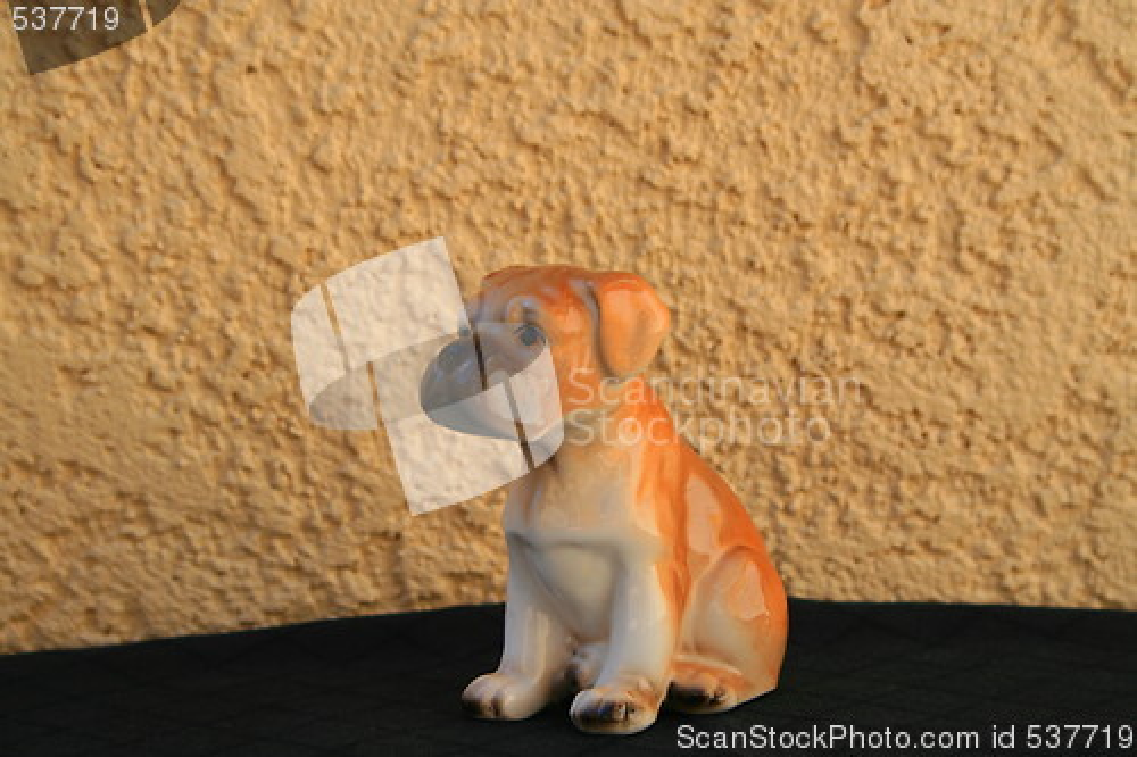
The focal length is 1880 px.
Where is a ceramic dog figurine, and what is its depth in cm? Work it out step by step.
Position in the image: (617, 526)
Endpoints: (544, 267), (653, 721)
Span in pixels = √((653 - 544)² + (721 - 267)²) = 467 px
Physical span ≈ 10.0 cm
Distance from the camera = focal length · physical span / span in pixels = 1880 · 10.0 / 467 = 40.3 cm
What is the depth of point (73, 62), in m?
0.473
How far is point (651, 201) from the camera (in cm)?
49.4
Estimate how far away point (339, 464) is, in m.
0.497
